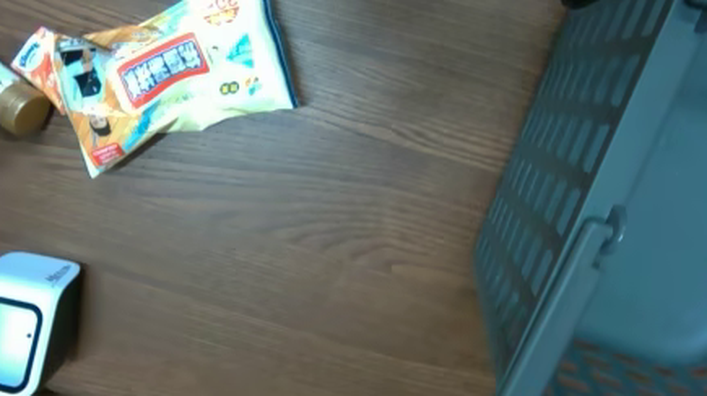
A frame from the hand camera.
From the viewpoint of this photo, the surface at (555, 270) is 24 centimetres away.
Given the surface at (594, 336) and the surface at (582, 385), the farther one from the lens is the surface at (594, 336).
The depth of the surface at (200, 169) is 51 centimetres.
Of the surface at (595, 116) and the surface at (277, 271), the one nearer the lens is the surface at (595, 116).
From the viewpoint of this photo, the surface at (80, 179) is 51 centimetres away.
